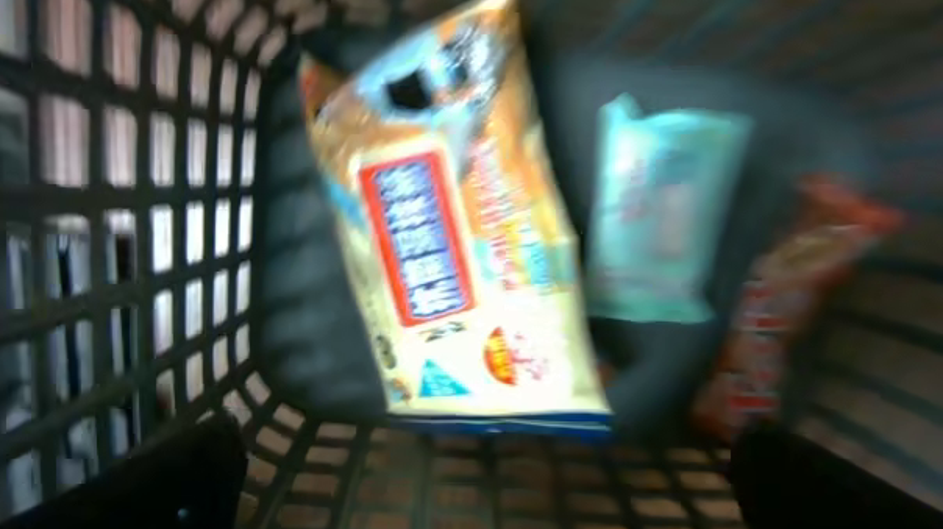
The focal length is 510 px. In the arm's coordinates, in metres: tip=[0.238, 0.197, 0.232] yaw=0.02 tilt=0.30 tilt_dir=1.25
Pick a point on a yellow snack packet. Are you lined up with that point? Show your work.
Yellow snack packet: at (448, 233)
Spot straight below the gripper: (449, 279)
Offset right in the image ≈ -0.001 m
Offset up in the image ≈ 0.023 m
Image right, in the arm's axes = (cos(yaw), sin(yaw)) = (cos(0.02), sin(0.02)) = (1.000, 0.020)
Image up, in the arm's axes = (-sin(yaw), cos(yaw)) = (-0.020, 1.000)
Move = offset right * image right + offset up * image up = -0.001 * (1.000, 0.020) + 0.023 * (-0.020, 1.000) = (-0.001, 0.023) m
Target = tip + move = (0.238, 0.197) + (-0.001, 0.023) = (0.237, 0.220) m
Distance to move = sqrt((-0.001)^2 + 0.023^2) = 0.023 m
Lined up (within 0.02 m)? 0.023 >= 0.02, so no
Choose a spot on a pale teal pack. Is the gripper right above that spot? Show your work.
Pale teal pack: at (661, 219)
Spot straight below the gripper: (449, 279)
Offset right in the image ≈ 0.121 m
Offset up in the image ≈ 0.028 m
Image right, in the arm's axes = (cos(yaw), sin(yaw)) = (cos(0.02), sin(0.02)) = (1.000, 0.020)
Image up, in the arm's axes = (-sin(yaw), cos(yaw)) = (-0.020, 1.000)
Move = offset right * image right + offset up * image up = 0.121 * (1.000, 0.020) + 0.028 * (-0.020, 1.000) = (0.120, 0.030) m
Target = tip + move = (0.238, 0.197) + (0.120, 0.030) = (0.358, 0.227) m
Distance to move = sqrt(0.120^2 + 0.030^2) = 0.124 m
Lined up (within 0.02 m)? 0.124 >= 0.02, so no
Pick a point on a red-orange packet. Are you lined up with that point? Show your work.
Red-orange packet: at (786, 322)
Spot straight below the gripper: (449, 279)
Offset right in the image ≈ 0.210 m
Offset up in the image ≈ -0.036 m
Image right, in the arm's axes = (cos(yaw), sin(yaw)) = (cos(0.02), sin(0.02)) = (1.000, 0.020)
Image up, in the arm's axes = (-sin(yaw), cos(yaw)) = (-0.020, 1.000)
Move = offset right * image right + offset up * image up = 0.210 * (1.000, 0.020) + (-0.036) * (-0.020, 1.000) = (0.211, -0.032) m
Target = tip + move = (0.238, 0.197) + (0.211, -0.032) = (0.449, 0.165) m
Distance to move = sqrt(0.211^2 + (-0.032)^2) = 0.213 m
Lined up (within 0.02 m)? 0.213 >= 0.02, so no
